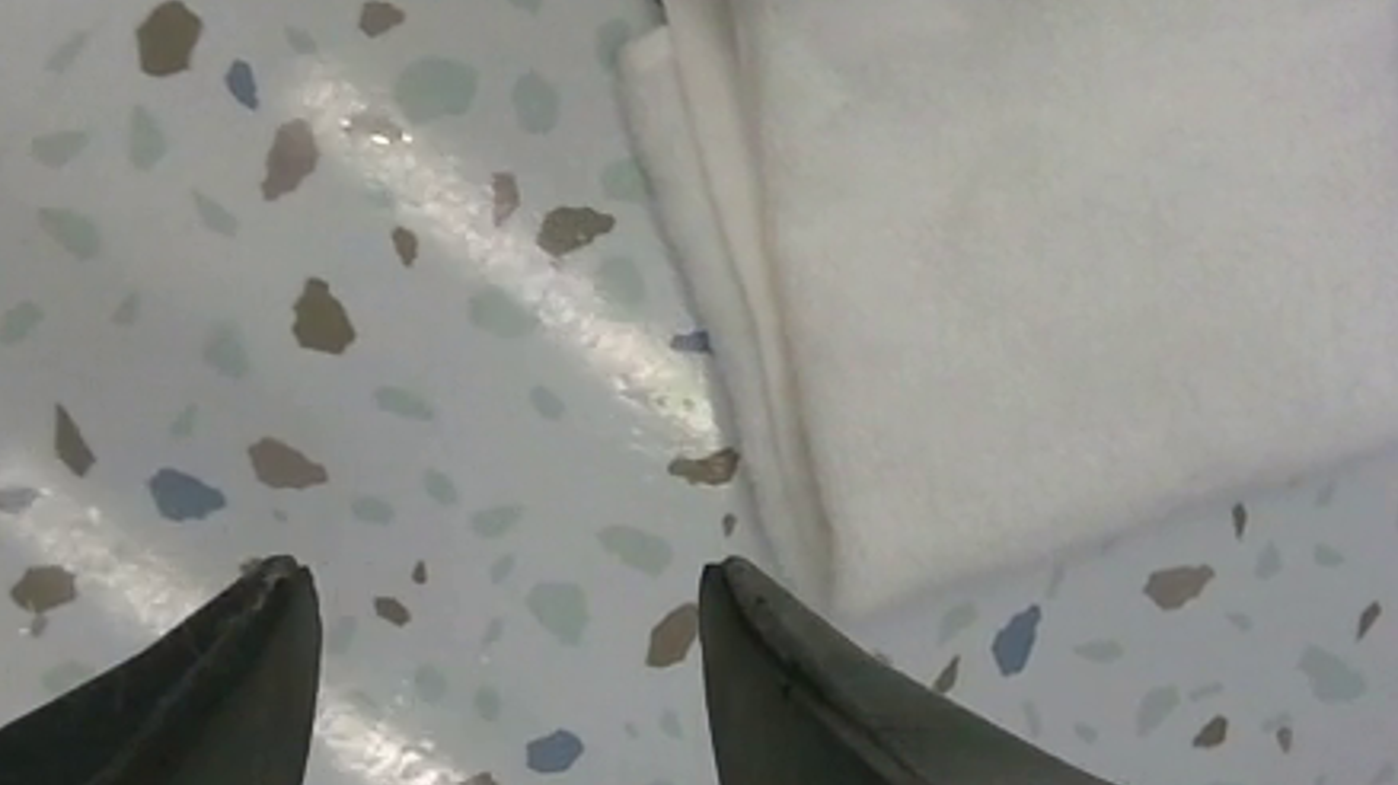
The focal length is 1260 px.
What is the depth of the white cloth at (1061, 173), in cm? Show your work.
Real span ≈ 19.0 cm
Endpoints: (694, 288), (1395, 70)
Apparent span = sqrt((1395 - 694)^2 + (288 - 70)^2) = 734 px
Depth = focal length * real span / apparent span = 1260 * 19.0 / 734 = 32.6 cm
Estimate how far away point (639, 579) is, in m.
0.342
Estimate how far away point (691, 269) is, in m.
0.327
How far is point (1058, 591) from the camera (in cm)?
36.3
